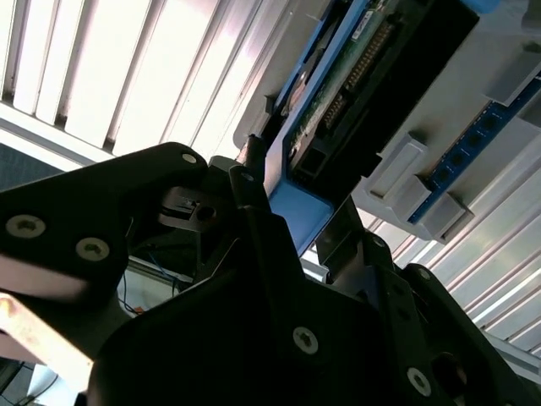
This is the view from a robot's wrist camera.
which of the surface at 46,45 and the surface at 500,301 does the camera see from farther away the surface at 500,301
which of the surface at 331,121 and the surface at 527,150 does the camera see from farther away the surface at 527,150
which of the surface at 271,48 and the surface at 279,172 does the camera see from farther away the surface at 271,48
Could you estimate how far the surface at 439,71 is from the camera? 9.4 centimetres
Distance of the surface at 271,48 relative to the surface at 46,45? 15.9 centimetres
